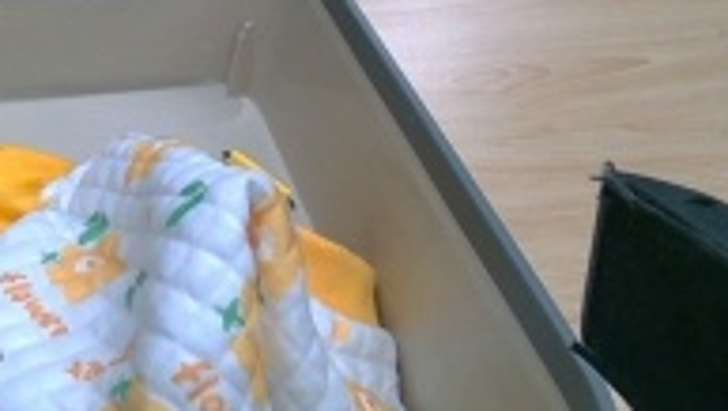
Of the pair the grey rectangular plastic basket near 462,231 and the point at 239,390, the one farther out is the grey rectangular plastic basket near 462,231.
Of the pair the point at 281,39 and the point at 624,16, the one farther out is the point at 624,16.
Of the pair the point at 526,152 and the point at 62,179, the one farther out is the point at 526,152.
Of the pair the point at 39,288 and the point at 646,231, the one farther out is the point at 39,288.
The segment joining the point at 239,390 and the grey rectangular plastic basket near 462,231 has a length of 3.7 inches.
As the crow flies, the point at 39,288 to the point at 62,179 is 3.1 inches.
